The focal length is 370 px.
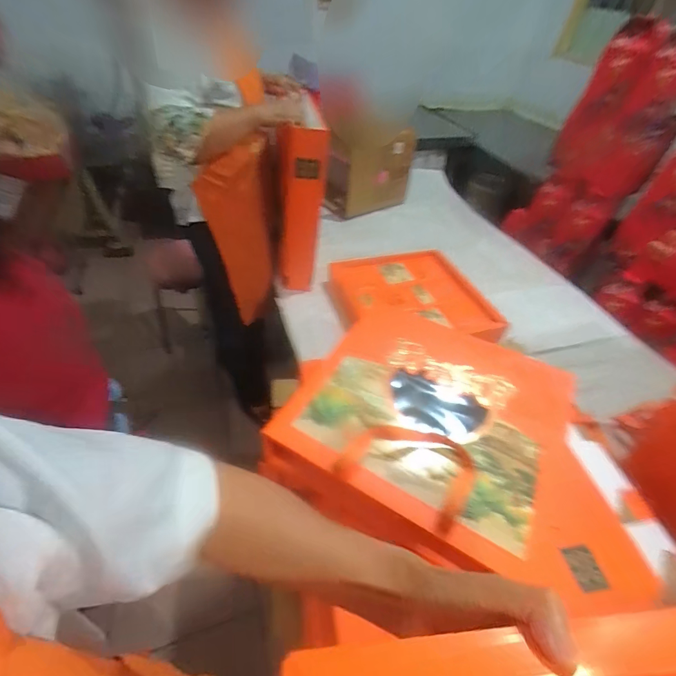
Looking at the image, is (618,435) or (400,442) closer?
(400,442)

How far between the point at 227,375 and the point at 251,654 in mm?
1009

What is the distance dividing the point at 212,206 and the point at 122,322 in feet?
3.803

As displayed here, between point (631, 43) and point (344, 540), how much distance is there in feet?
5.977

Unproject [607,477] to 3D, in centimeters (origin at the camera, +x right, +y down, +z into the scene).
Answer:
(47.8, 24.7, 65.5)

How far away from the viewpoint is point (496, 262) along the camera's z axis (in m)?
1.384

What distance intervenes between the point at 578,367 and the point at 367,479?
80.3 centimetres

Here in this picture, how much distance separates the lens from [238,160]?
0.920 metres

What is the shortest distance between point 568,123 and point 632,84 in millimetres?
247

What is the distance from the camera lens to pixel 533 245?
1.800 m

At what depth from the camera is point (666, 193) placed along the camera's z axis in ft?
4.649

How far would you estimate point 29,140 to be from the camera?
160.2 centimetres

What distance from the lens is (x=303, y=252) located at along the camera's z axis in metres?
1.153

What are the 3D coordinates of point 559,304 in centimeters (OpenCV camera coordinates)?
(72.7, -10.9, 121.5)

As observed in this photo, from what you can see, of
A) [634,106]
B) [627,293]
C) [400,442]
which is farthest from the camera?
[627,293]

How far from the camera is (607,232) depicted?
1655 mm

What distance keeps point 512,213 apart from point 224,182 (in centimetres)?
151.0

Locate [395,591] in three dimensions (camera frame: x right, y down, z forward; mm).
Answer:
(38, 166, 243)

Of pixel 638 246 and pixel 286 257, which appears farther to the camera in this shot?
pixel 638 246

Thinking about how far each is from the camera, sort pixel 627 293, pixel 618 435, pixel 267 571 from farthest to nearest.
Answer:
pixel 627 293
pixel 618 435
pixel 267 571

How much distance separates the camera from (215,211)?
104.9 cm

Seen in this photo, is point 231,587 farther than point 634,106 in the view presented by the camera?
No

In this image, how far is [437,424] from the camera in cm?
60.4
